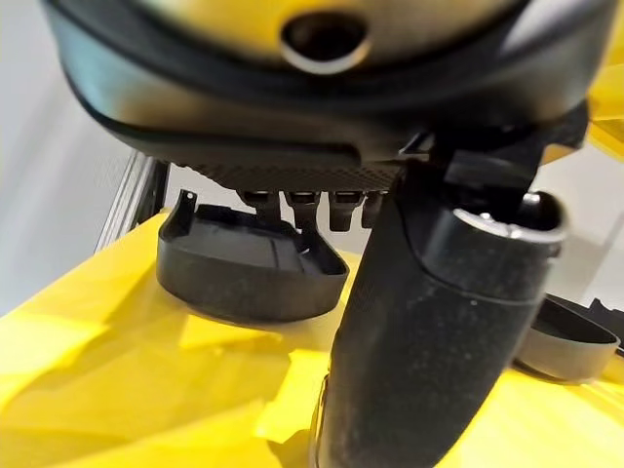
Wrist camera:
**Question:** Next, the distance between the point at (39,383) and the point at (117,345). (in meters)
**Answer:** approx. 0.031 meters

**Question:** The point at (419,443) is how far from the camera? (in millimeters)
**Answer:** approx. 68 millimeters

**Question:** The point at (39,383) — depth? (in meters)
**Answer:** approx. 0.097 meters

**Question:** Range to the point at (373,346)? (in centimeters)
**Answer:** approx. 6.8 centimeters

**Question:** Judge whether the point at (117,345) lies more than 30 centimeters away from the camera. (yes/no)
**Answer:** no

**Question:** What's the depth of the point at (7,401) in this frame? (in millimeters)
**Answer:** approx. 87 millimeters

